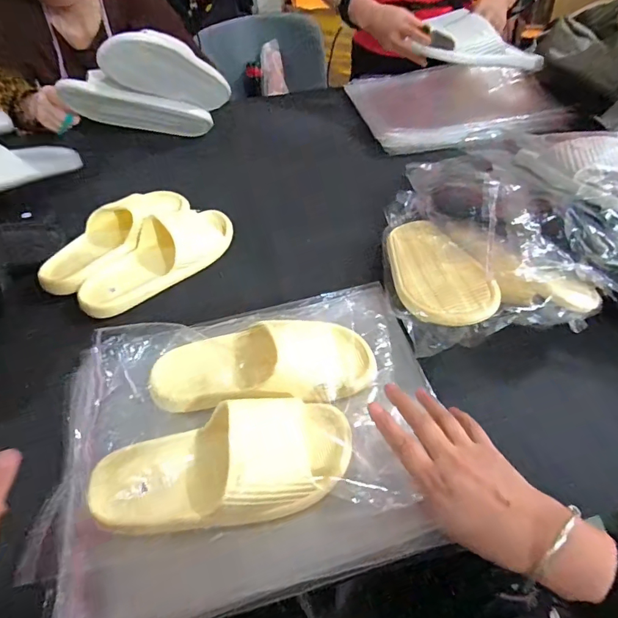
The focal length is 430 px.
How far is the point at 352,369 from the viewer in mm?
487

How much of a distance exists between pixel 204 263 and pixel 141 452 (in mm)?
301

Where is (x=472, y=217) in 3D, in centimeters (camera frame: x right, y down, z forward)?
(22.0, -12.2, 58.0)

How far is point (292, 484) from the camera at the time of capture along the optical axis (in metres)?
0.40

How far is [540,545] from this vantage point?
1.005 feet

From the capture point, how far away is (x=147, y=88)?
2.409ft

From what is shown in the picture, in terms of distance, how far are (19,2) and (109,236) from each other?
2.133 feet

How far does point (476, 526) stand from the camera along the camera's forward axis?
0.33 metres

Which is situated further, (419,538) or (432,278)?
(432,278)

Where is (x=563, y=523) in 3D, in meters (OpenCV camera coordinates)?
(0.182, 0.153, 0.309)

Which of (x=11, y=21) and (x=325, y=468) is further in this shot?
(x=11, y=21)

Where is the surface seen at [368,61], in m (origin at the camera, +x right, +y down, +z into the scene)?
(0.151, -0.630, 1.099)

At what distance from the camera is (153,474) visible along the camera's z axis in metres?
0.41

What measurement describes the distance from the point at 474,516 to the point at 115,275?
53.8 cm

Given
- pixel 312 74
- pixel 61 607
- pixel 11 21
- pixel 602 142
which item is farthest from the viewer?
pixel 312 74

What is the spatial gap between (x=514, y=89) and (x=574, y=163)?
0.53 meters

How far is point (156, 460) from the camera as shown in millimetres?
423

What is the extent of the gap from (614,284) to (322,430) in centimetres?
36.5

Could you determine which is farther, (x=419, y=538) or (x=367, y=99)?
(x=367, y=99)

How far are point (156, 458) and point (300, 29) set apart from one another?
148.1 centimetres

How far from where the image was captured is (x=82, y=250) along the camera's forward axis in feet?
2.13

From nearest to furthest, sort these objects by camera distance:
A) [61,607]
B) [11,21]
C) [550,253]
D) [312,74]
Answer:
[61,607]
[550,253]
[11,21]
[312,74]

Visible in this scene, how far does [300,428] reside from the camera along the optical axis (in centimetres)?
44.1
